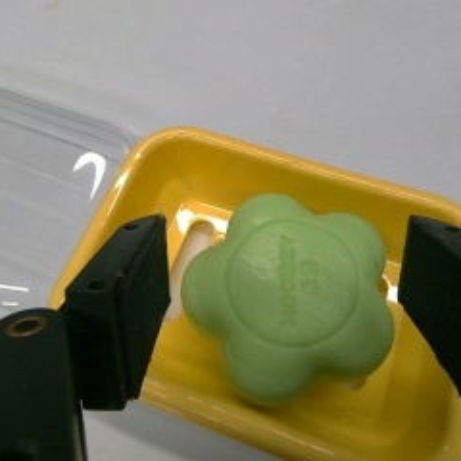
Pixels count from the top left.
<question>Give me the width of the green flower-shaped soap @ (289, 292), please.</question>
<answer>5.9 centimetres</answer>
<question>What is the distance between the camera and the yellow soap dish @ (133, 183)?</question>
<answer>15.0 centimetres</answer>
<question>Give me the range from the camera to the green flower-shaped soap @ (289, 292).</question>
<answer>11.8 centimetres</answer>
